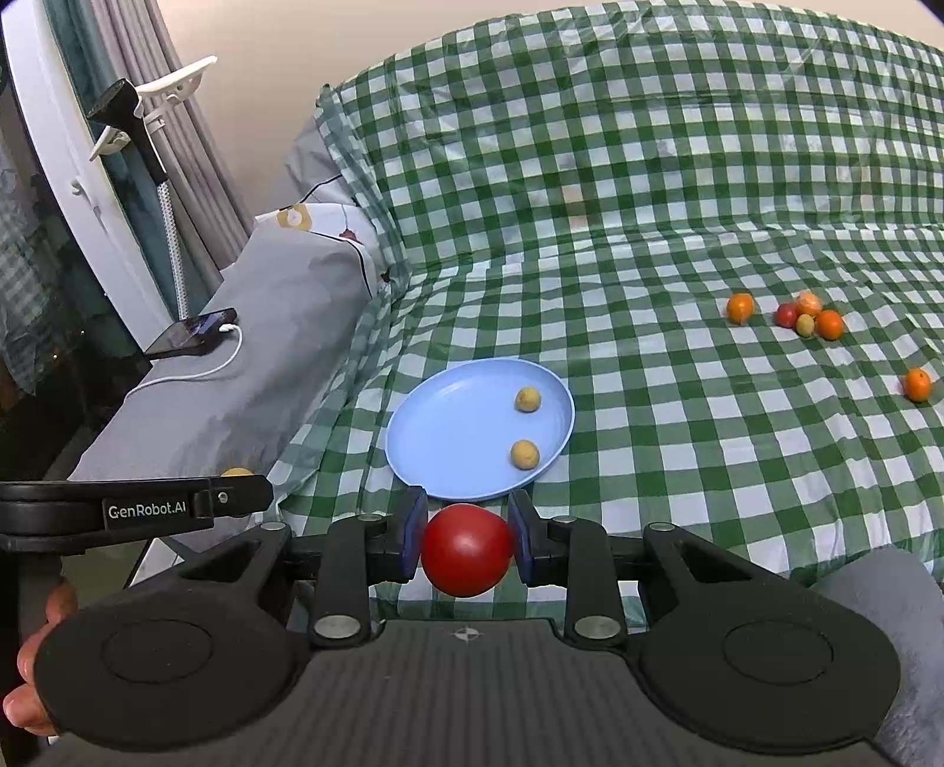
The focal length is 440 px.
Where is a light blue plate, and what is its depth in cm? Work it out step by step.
Position in the image: (454, 432)
Edges: (392, 469), (568, 390)
Span in the image = sqrt((568 - 392)**2 + (469 - 390)**2) = 193 px
Physical span ~ 19.5 cm
Depth = focal length * physical span / span in the image = 440 * 19.5 / 193 = 44.5 cm
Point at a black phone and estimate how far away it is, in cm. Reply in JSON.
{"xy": [194, 334], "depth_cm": 46.4}
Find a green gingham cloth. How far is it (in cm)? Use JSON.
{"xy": [572, 184], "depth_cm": 68.2}
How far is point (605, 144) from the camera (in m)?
0.63
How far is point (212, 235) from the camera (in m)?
0.90
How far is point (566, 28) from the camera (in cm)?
53.4
